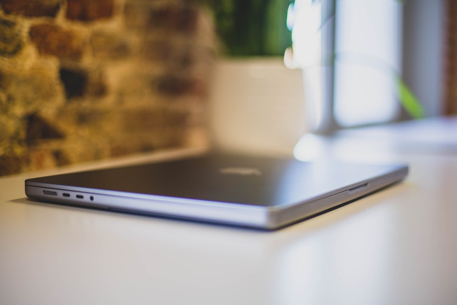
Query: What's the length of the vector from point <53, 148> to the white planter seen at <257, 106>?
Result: Estimated: 0.36 m.
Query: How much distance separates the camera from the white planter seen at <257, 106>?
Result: 1.29 m, roughly.
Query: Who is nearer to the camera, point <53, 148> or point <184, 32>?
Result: Point <53, 148> is closer.
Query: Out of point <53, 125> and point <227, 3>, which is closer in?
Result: Looks like point <53, 125>.
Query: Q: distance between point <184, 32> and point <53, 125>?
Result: They're about 0.42 m apart.
